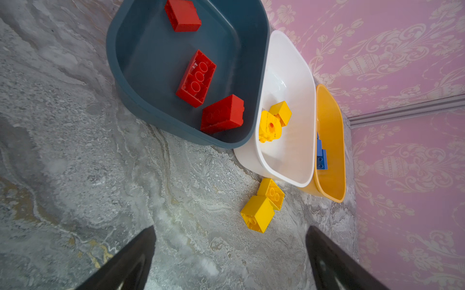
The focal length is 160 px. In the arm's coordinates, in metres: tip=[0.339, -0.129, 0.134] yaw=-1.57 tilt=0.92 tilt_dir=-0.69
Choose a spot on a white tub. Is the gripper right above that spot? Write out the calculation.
White tub: pixel (281, 159)
Where the gripper would land: (158, 207)
Error right in the picture ≈ 0.239 m
Error up in the picture ≈ 0.065 m
Picture right, in the arm's axes = (cos(yaw), sin(yaw)) = (cos(-1.57), sin(-1.57)) = (0.001, -1.000)
Picture up, in the arm's axes = (-sin(yaw), cos(yaw)) = (1.000, 0.001)
Move = error right · picture right + error up · picture up = 0.239 · (0.001, -1.000) + 0.065 · (1.000, 0.001) = (0.065, -0.239) m
Target = tip + move = (0.339, -0.129) + (0.065, -0.239) = (0.404, -0.368) m
Distance to move = √(0.065² + (-0.239)²) = 0.248 m
Lined up (within 0.02 m)? 0.248 ≥ 0.02, so no
